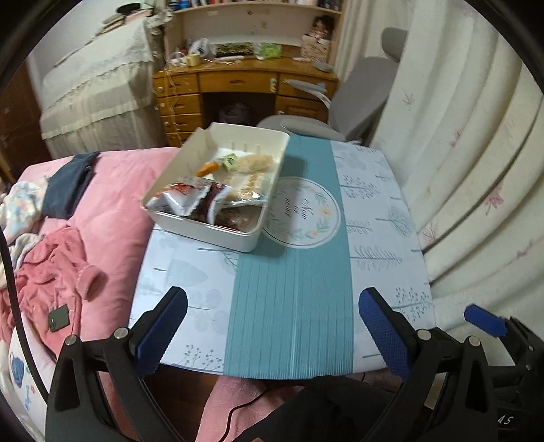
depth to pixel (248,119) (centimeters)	162.5
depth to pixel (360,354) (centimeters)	31.4
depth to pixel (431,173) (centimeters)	39.5
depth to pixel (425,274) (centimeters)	40.6
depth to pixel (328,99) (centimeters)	103.2
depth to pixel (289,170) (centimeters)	54.9
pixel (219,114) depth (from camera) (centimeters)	150.7
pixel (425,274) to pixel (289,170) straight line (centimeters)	45.5
